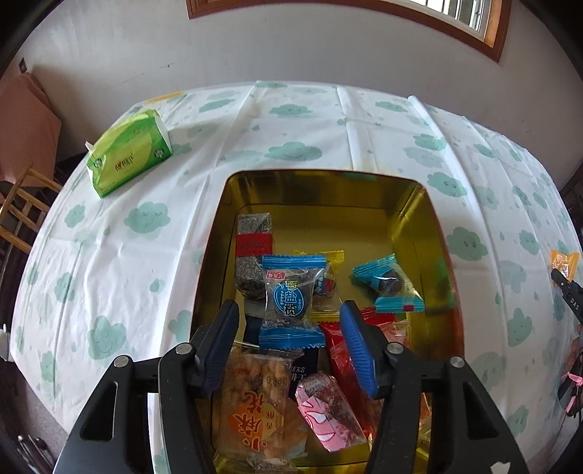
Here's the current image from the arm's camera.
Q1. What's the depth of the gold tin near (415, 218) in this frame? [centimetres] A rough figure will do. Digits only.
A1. 19

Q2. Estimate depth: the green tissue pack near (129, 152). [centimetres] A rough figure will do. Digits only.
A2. 23

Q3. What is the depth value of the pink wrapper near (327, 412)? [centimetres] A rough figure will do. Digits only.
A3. 10

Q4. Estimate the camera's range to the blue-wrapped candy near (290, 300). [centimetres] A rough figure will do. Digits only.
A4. 13

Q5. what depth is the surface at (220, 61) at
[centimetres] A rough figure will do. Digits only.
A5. 79

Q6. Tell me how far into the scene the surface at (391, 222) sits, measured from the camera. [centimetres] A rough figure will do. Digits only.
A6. 21

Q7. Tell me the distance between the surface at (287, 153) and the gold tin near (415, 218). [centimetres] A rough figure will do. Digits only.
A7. 17

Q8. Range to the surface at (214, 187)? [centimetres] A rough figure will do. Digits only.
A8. 24

